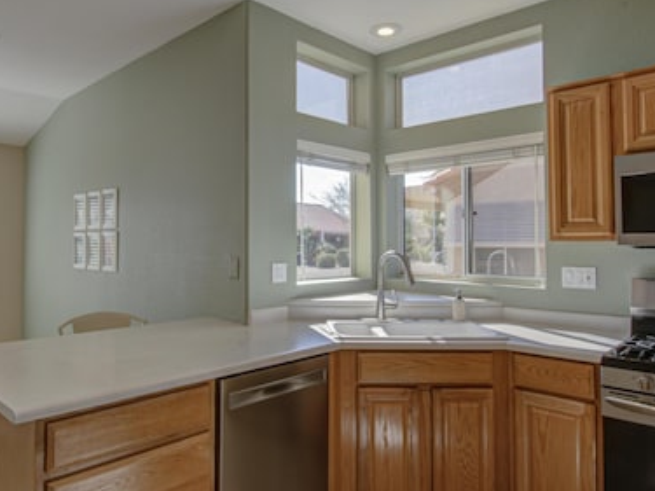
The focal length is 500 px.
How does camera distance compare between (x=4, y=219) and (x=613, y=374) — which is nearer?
(x=613, y=374)

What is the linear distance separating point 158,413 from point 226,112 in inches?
70.7

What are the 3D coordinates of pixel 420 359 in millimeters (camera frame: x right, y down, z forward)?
(428, 528, 2404)

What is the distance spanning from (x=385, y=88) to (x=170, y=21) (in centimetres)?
156

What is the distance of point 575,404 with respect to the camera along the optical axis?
2214 millimetres

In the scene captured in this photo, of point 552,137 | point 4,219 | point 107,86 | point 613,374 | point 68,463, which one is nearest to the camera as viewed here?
point 68,463

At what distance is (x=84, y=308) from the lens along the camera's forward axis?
13.9 ft

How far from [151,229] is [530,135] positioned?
2.56 meters

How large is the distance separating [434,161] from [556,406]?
5.52 feet

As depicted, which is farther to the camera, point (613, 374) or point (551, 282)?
point (551, 282)

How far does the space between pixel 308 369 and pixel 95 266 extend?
2.65 m

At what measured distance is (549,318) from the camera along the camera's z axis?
111 inches

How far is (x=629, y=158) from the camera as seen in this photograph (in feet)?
7.51

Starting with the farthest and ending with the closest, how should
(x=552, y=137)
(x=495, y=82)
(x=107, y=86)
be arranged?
1. (x=107, y=86)
2. (x=495, y=82)
3. (x=552, y=137)

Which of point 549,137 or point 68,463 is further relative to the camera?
point 549,137

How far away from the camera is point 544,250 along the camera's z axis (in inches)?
117

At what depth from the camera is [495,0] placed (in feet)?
9.28

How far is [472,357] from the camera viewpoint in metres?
2.41

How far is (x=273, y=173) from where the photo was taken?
2.90m

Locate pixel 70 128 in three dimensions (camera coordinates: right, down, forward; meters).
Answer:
(-2.42, -1.11, 4.49)

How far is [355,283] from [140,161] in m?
1.81

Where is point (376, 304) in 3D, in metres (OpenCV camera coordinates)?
(0.29, 0.35, 3.03)

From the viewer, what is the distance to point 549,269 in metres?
2.87
